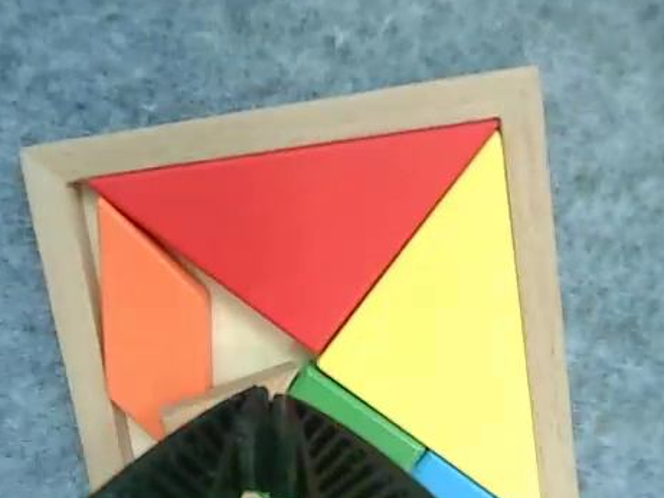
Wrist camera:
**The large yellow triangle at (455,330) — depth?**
15.4 cm

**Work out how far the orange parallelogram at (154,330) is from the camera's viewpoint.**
15.7 cm

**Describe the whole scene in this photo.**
A wooden tray holding brightly coloured flat puzzle pieces sits on a mottled blue-grey surface. Red, yellow, orange, green and blue pieces are in view, along with a bare-wood one. Black ridged gripper fingers reach in from the bottom edge, next to the bare-wood piece.

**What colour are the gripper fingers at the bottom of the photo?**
Black

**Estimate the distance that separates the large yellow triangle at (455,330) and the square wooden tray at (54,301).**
9.9 cm

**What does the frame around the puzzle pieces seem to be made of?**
Pale wood

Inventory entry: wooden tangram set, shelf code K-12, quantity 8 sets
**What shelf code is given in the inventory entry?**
K-12

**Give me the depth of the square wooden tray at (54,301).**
16.1 cm

